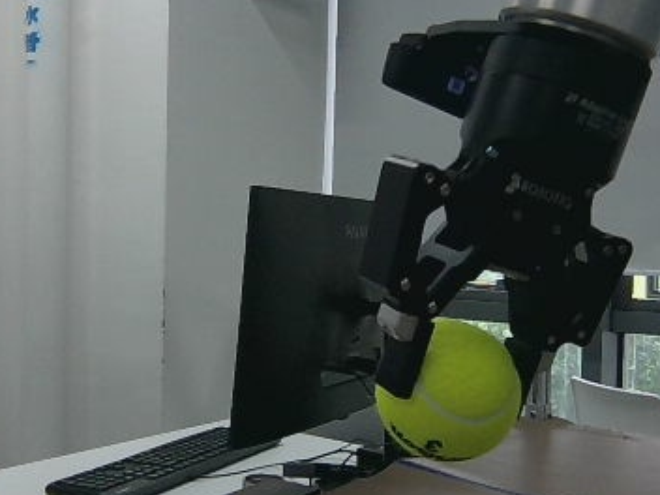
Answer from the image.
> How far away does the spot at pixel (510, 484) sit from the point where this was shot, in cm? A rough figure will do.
It's roughly 101 cm from the lens.
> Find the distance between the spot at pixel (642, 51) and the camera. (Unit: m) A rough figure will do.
About 0.33 m from the camera.
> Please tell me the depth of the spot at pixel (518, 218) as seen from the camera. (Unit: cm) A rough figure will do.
That's 34 cm.
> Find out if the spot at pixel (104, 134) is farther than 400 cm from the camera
no
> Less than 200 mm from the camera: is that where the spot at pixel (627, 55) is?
no
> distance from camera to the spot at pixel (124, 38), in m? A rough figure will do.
2.54 m, roughly.
